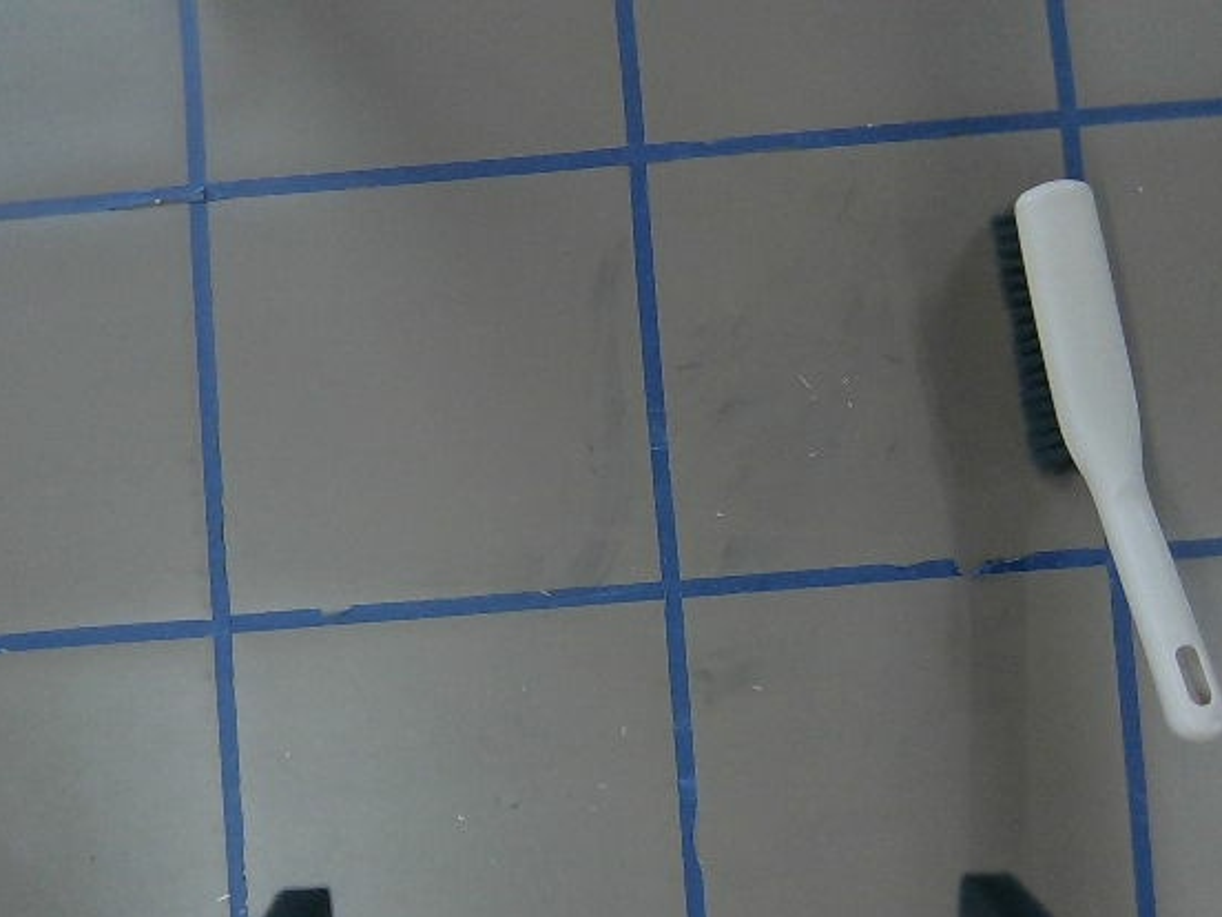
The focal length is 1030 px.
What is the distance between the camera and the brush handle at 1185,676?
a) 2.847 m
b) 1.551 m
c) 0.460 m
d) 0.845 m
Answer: c)
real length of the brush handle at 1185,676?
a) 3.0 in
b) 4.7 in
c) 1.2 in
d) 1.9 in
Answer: b)
